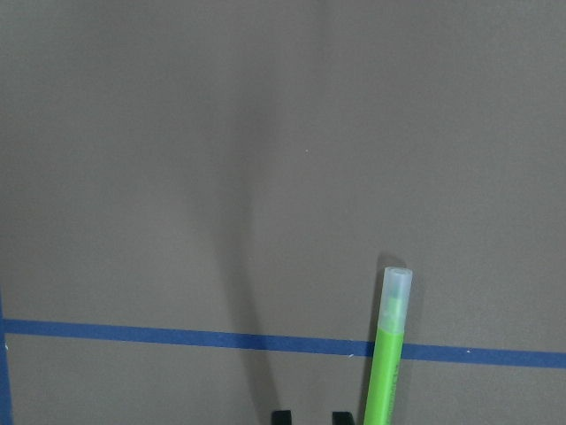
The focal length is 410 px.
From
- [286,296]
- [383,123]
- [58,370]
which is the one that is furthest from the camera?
[58,370]

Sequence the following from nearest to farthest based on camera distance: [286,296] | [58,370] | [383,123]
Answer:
1. [383,123]
2. [286,296]
3. [58,370]

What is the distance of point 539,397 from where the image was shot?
0.813 ft

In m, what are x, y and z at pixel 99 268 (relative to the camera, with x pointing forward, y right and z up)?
(0.255, -0.114, -0.034)

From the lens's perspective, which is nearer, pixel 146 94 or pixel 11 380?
pixel 146 94

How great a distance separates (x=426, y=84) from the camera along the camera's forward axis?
0.728ft

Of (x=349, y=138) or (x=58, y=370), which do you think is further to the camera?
(x=58, y=370)

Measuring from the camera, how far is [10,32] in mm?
233

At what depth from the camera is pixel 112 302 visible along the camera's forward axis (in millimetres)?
258

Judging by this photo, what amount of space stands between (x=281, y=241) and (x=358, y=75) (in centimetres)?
10.2

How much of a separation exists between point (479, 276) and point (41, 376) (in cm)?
28.6

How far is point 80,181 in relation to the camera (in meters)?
0.246

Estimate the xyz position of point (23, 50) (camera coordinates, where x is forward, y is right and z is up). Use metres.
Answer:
(0.234, -0.149, 0.094)

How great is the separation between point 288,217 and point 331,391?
11.4 cm

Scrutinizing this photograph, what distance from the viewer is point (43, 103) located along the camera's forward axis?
23.9 centimetres

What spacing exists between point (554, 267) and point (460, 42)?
137 mm

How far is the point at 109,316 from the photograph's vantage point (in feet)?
0.853

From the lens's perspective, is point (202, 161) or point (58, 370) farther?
point (58, 370)

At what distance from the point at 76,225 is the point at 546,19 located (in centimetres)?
28.8

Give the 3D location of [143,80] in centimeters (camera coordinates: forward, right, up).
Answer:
(23.3, -7.9, 7.6)

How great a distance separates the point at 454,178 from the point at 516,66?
66mm

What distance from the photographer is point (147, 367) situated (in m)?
0.264

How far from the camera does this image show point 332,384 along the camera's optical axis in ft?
0.844
